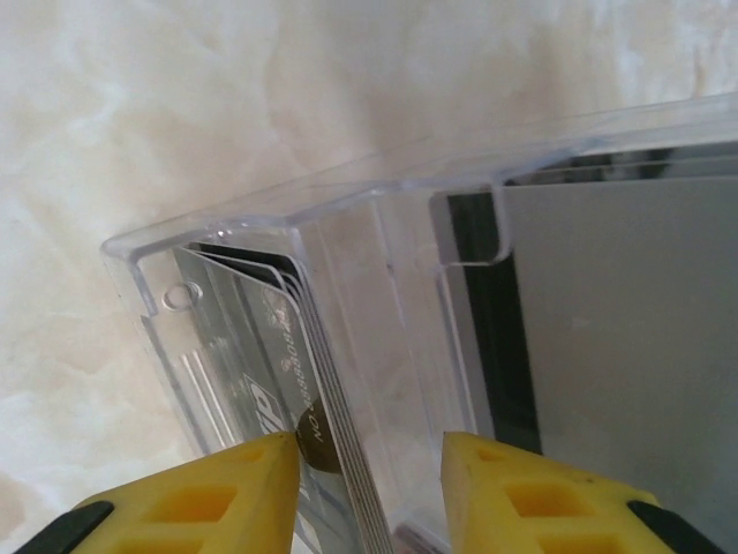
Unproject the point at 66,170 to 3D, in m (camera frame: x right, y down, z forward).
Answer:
(-0.068, -0.025, 0.101)

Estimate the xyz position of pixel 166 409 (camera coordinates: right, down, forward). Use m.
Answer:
(-0.054, 0.034, 0.121)

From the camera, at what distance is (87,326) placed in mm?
109

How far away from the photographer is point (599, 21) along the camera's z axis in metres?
0.17

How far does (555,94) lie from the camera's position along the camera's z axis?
0.551 feet

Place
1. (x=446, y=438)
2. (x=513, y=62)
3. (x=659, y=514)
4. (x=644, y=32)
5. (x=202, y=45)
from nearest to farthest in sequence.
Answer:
(x=659, y=514) < (x=446, y=438) < (x=202, y=45) < (x=513, y=62) < (x=644, y=32)

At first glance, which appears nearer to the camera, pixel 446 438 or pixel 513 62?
pixel 446 438

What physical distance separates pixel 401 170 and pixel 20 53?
0.09 metres

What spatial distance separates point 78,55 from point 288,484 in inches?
3.97

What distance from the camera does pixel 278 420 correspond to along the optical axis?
0.10m

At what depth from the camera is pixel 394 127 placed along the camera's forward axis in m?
0.14

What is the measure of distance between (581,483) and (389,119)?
0.11 metres

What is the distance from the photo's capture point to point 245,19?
0.11 metres

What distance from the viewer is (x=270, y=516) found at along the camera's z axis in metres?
0.07

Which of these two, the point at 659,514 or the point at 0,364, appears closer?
the point at 659,514

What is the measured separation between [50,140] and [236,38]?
0.05 m

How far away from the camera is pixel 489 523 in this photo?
0.200ft
